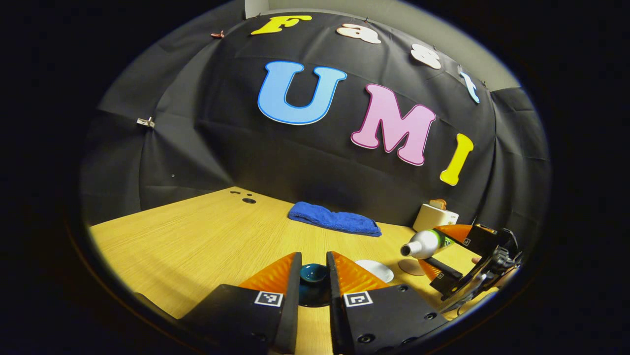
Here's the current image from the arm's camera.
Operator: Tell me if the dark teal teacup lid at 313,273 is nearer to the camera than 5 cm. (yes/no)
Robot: No
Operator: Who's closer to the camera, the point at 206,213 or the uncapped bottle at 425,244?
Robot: The nearer one is the uncapped bottle at 425,244.
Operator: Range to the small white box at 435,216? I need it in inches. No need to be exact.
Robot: 21 in from the camera.
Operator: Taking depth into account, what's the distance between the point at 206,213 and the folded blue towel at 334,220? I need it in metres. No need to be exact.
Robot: That's roughly 0.42 m.
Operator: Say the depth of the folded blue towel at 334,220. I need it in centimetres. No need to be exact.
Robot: Roughly 55 cm.
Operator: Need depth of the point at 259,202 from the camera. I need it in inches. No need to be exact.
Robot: About 23 in from the camera.
